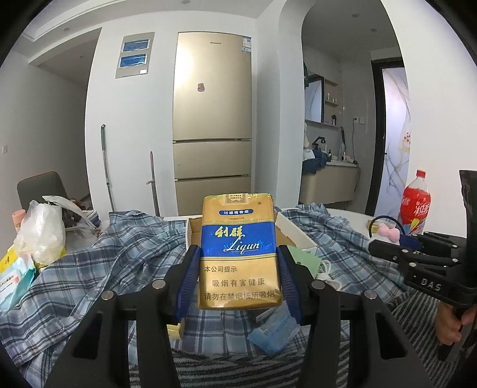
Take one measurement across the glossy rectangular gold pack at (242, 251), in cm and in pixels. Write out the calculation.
Actual span ~ 4.8 cm
Edges: (202, 251), (275, 251)
Span in pixels = 275 - 202 = 73 px
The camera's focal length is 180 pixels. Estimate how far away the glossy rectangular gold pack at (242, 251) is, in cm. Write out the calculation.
Distance from the camera = focal length * actual span / span in pixels = 180 * 4.8 / 73 = 11.8 cm
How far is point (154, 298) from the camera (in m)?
0.064
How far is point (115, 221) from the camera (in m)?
0.413
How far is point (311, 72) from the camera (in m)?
1.615
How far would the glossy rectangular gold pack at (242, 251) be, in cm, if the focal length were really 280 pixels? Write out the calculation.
Distance from the camera = focal length * actual span / span in pixels = 280 * 4.8 / 73 = 18.4 cm
